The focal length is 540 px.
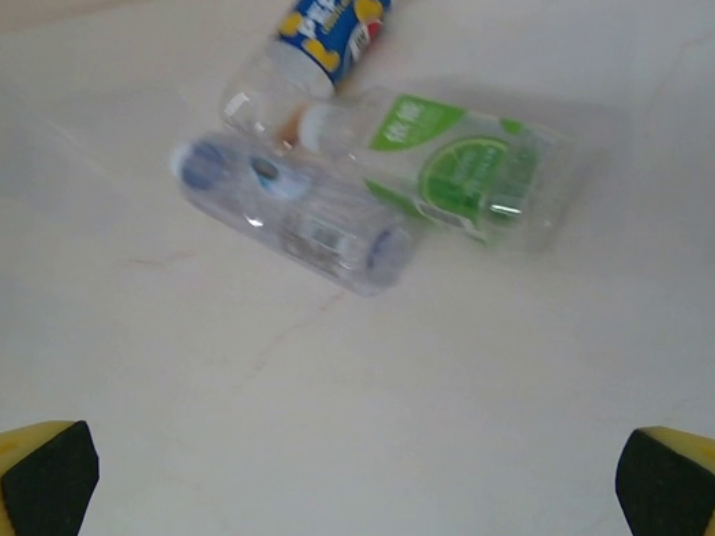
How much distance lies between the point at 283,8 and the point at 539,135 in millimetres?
292

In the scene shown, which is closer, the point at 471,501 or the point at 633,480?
the point at 633,480

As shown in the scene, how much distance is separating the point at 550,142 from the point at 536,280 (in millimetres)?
72

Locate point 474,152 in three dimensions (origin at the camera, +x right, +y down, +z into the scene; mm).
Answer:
(58, -57, 265)

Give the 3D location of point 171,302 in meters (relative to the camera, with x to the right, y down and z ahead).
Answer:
(-0.131, 0.024, 0.376)

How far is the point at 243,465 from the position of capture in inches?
12.17

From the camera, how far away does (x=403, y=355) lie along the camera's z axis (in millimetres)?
299

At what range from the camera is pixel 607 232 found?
0.927 feet

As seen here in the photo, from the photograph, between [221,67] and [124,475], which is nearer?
[124,475]

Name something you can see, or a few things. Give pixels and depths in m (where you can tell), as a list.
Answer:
- clear bottle (296,220)
- green-label bottle (460,169): 0.264 m
- blue-label bottle (330,23): 0.347 m
- pale table (460,381): 0.282 m

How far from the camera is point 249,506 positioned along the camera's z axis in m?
0.298

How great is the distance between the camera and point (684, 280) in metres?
0.260

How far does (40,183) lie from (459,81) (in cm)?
39.0

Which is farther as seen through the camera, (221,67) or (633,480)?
(221,67)

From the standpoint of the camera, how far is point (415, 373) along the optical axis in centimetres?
29.2

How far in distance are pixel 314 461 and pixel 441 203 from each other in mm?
155

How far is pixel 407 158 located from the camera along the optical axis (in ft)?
0.917

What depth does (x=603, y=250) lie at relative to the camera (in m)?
0.280
